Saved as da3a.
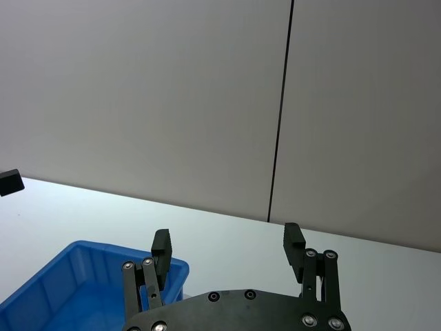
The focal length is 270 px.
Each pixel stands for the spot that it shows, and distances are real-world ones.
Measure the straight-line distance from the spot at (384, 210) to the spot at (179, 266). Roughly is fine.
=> 15 in.
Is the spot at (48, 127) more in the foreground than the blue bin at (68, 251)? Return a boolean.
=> False
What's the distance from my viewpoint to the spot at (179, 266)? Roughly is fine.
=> 14 in.
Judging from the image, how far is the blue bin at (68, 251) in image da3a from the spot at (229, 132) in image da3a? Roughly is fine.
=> 13 in.
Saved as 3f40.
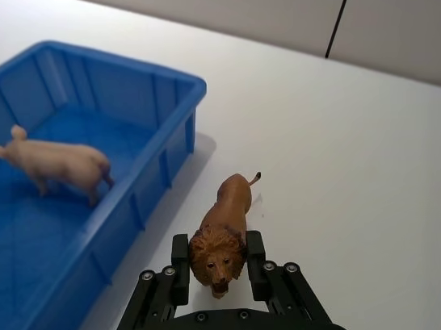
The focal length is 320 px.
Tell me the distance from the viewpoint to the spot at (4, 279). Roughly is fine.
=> 8 in.
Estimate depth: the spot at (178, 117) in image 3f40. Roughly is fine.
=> 9 in.
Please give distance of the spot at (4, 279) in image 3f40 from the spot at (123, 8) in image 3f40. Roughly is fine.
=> 19 in.
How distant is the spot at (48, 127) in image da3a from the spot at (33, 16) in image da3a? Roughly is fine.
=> 9 in.
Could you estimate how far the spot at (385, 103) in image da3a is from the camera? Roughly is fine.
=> 17 in.
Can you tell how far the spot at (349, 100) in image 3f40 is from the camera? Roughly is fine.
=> 15 in.
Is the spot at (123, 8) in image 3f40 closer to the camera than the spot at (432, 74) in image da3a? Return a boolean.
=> False
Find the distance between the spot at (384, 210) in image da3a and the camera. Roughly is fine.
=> 19 in.
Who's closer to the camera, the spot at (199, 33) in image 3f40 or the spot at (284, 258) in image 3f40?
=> The spot at (284, 258) in image 3f40.
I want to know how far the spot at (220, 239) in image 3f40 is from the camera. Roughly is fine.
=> 6 in.
